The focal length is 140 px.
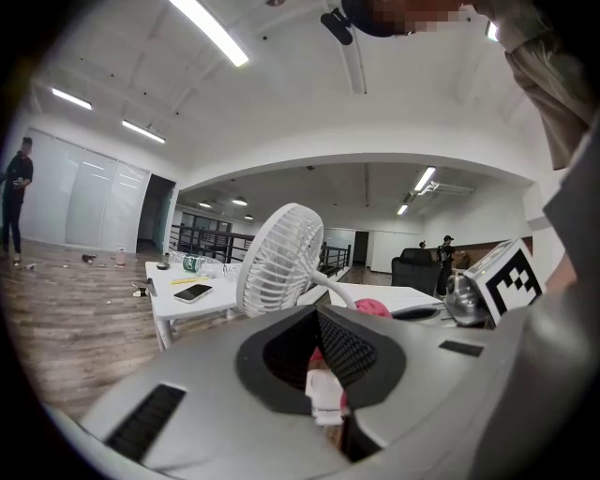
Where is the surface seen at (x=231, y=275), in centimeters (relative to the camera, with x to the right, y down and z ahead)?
(-38.4, 19.7, 59.4)

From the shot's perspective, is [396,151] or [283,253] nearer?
[283,253]

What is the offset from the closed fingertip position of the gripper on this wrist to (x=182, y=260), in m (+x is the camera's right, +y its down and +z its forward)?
(-0.642, 0.077, 0.425)

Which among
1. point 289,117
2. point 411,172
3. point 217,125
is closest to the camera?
point 289,117

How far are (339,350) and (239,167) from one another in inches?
113.42

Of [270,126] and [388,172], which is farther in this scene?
[388,172]

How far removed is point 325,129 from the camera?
172.1 centimetres

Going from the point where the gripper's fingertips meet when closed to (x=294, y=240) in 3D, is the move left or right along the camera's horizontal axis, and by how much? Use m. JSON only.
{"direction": "left", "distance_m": 0.024}

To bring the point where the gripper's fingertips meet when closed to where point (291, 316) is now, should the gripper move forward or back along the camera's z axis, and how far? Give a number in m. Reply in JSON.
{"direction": "back", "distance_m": 0.027}

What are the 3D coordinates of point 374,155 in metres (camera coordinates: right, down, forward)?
(0.732, -0.931, 1.473)

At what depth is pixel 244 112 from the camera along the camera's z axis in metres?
2.252

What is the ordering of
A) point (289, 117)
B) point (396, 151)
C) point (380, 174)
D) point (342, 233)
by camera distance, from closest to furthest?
1. point (396, 151)
2. point (289, 117)
3. point (380, 174)
4. point (342, 233)

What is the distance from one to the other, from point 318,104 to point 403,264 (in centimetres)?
261.2

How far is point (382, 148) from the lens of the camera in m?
1.402

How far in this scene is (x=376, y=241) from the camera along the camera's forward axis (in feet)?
17.532

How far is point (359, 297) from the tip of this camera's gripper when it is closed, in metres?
0.617

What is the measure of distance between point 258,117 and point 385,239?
5.588 meters

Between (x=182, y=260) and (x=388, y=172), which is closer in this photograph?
(x=182, y=260)

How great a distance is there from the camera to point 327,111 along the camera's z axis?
1741mm

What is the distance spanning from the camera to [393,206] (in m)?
5.231

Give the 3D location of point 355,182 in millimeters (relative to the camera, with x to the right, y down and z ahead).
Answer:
(1403, -1671, 4360)

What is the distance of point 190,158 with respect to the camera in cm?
314.5

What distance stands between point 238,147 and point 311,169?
1738mm

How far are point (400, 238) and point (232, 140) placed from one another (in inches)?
244.20

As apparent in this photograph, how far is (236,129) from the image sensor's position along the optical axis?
8.091ft

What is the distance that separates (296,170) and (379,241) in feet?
13.299

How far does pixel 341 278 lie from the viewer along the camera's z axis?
4176mm
